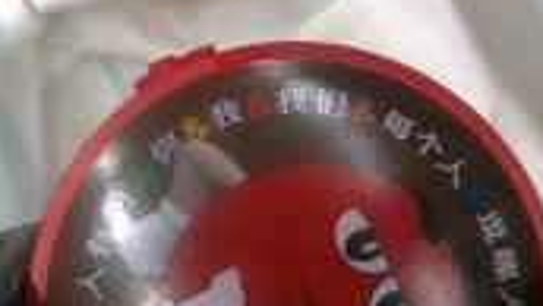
Tell me the distance from the camera to the spot at (64, 77). Reply in plain English.
Close to 23.9 centimetres.
Is the separation between the spot at (209, 4) and the camera under 40 centimetres? Answer yes or no.
yes
What is the depth value of the spot at (26, 178)? Reply in plain English.
The spot at (26, 178) sits about 20.9 centimetres away.
How far off is the spot at (232, 266) from whoever took this picture? Reply in plain English.
8.5 centimetres, roughly.
Are the camera and the spot at (415, 130) less than 20 centimetres apart? Answer yes or no.
yes
What's the distance from my viewpoint to the spot at (257, 111)? Reply in plain English.
It's roughly 8.8 centimetres from the lens.
